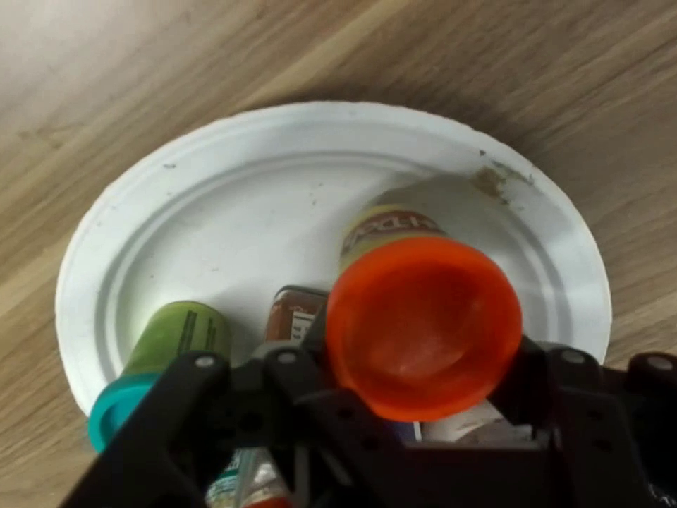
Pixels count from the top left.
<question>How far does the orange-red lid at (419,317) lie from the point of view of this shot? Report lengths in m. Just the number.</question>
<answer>0.143</answer>
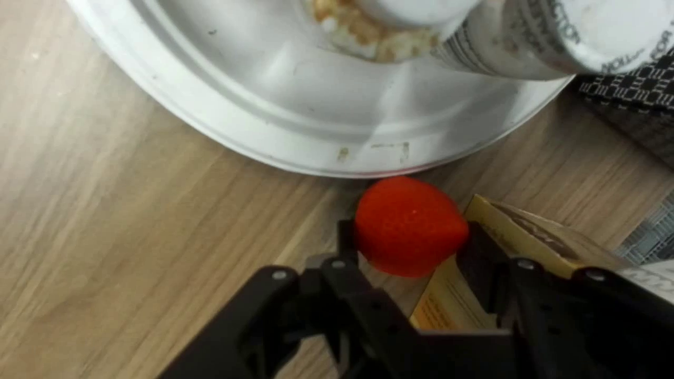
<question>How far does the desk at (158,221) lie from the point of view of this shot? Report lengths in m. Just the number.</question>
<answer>0.171</answer>
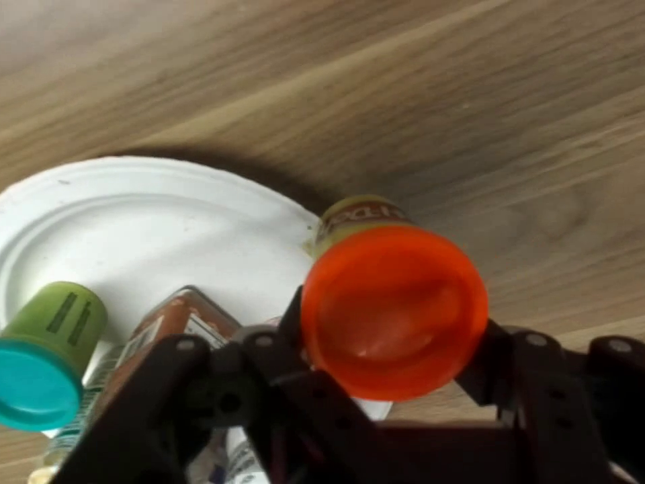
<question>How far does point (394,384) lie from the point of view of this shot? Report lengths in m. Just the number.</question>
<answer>0.145</answer>
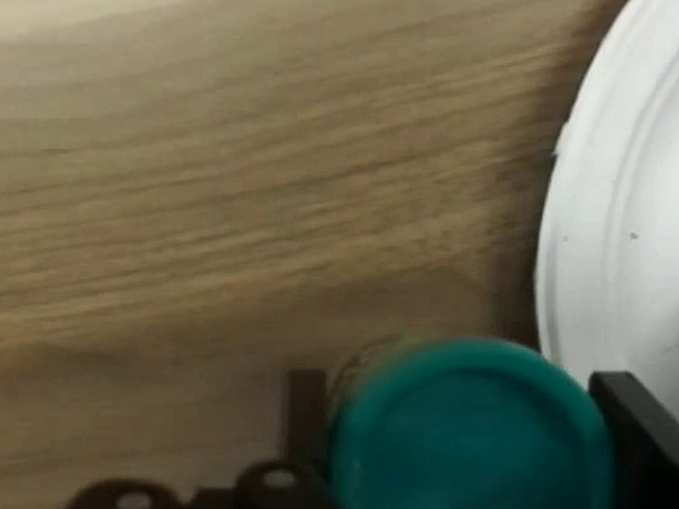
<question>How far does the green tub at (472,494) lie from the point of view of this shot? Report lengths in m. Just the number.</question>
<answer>0.161</answer>
